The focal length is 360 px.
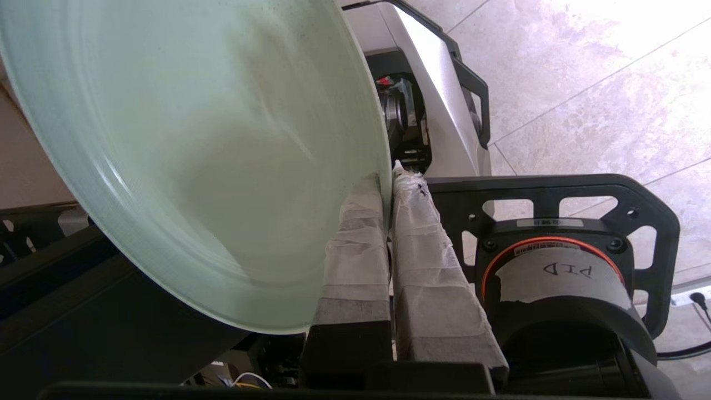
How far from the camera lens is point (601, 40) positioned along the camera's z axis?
858 millimetres

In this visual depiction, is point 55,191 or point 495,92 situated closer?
point 495,92

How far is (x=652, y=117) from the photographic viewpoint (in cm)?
91.4

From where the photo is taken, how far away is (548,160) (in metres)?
1.04

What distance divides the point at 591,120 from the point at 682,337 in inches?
34.78

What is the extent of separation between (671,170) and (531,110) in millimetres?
409

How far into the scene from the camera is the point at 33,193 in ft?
4.70

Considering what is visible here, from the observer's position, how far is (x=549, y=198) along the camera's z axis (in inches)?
10.38

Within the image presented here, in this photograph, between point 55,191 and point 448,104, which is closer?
point 448,104

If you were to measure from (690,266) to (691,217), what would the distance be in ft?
0.63

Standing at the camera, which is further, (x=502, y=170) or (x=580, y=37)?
(x=502, y=170)

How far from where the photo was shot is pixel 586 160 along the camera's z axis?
101.4cm

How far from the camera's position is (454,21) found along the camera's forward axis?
920 mm

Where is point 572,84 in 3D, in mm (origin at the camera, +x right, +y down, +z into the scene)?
(555, -307, 923)

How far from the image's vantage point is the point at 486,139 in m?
0.84

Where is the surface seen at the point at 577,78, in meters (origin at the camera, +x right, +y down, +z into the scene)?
(0.563, -0.318, 0.913)

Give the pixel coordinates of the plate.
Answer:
[194,150]

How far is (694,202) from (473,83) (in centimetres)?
76.9
